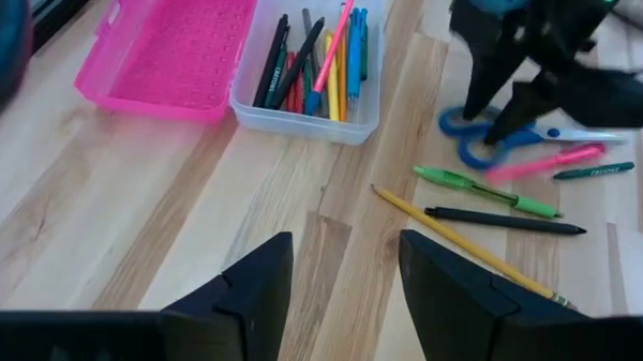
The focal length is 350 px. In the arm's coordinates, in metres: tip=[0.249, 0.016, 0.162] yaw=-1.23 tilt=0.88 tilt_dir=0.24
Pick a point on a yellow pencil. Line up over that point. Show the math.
Yellow pencil: at (446, 231)
Going straight down, the gripper lands at: (304, 328)
Offset right in the image ≈ 0.120 m
Offset up in the image ≈ 0.077 m
Image right, in the arm's axes = (cos(yaw), sin(yaw)) = (cos(-1.23), sin(-1.23)) = (0.334, -0.942)
Image up, in the arm's axes = (-sin(yaw), cos(yaw)) = (0.942, 0.334)
Move = offset right × image right + offset up × image up = 0.120 × (0.334, -0.942) + 0.077 × (0.942, 0.334) = (0.113, -0.087) m
Target = tip + move = (0.249, 0.016) + (0.113, -0.087) = (0.362, -0.071) m
Length of the move = √(0.113² + (-0.087)²) = 0.143 m
Already lined up (within 0.02 m)? 0.143 ≥ 0.02, so no
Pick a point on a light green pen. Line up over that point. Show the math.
Light green pen: at (436, 175)
Going straight down, the gripper lands at: (304, 328)
Offset right in the image ≈ 0.118 m
Offset up in the image ≈ 0.130 m
Image right, in the arm's axes = (cos(yaw), sin(yaw)) = (cos(-1.23), sin(-1.23)) = (0.334, -0.942)
Image up, in the arm's axes = (-sin(yaw), cos(yaw)) = (0.942, 0.334)
Move = offset right × image right + offset up × image up = 0.118 × (0.334, -0.942) + 0.130 × (0.942, 0.334) = (0.162, -0.068) m
Target = tip + move = (0.249, 0.016) + (0.162, -0.068) = (0.411, -0.052) m
Length of the move = √(0.162² + (-0.068)²) = 0.176 m
Already lined up (within 0.02 m)? 0.176 ≥ 0.02, so no
